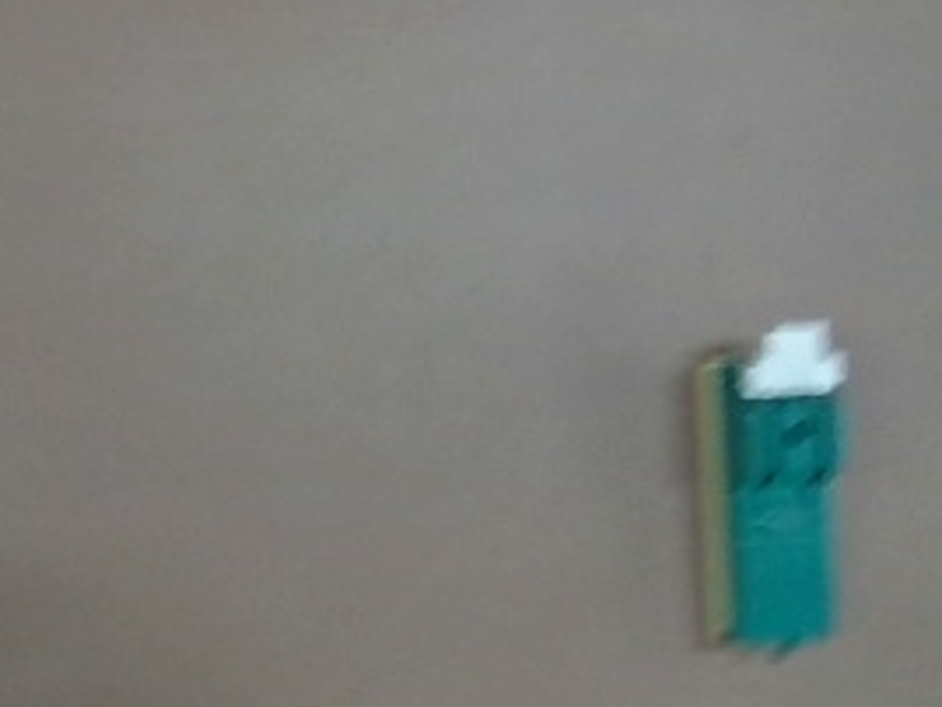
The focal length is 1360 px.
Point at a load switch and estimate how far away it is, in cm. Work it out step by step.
Pixel: (789, 498)
Edge pixels: (768, 334), (768, 652)
Size in pixels = 652 - 334 = 318 px
Physical size ≈ 13.4 cm
Distance = focal length * physical size / size in pixels = 1360 * 13.4 / 318 = 57.3 cm
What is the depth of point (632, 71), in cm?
59.9
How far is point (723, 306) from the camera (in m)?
0.599
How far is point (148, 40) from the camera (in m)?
0.568
